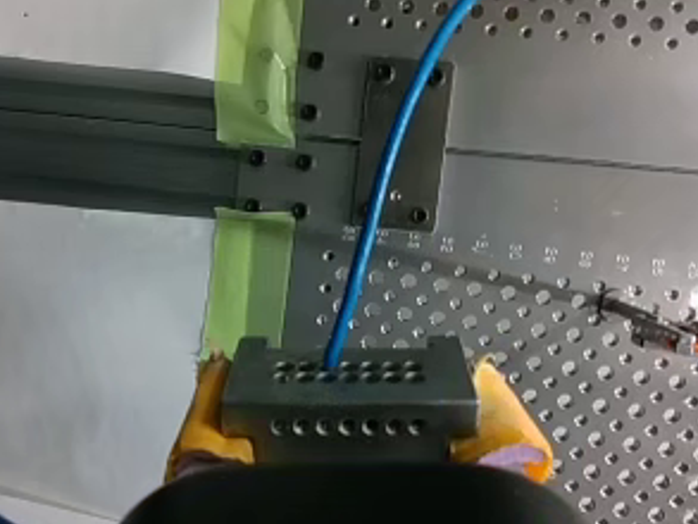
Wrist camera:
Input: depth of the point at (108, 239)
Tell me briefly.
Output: Around 0.458 m.
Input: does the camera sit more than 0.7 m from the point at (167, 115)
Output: no
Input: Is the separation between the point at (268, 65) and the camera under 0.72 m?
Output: yes
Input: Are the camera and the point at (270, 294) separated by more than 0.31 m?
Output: yes
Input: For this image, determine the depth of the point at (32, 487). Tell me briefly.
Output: About 0.477 m.
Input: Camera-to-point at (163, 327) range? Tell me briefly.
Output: The depth is 0.455 m.
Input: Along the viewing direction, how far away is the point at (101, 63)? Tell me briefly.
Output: The point at (101, 63) sits about 0.449 m away.
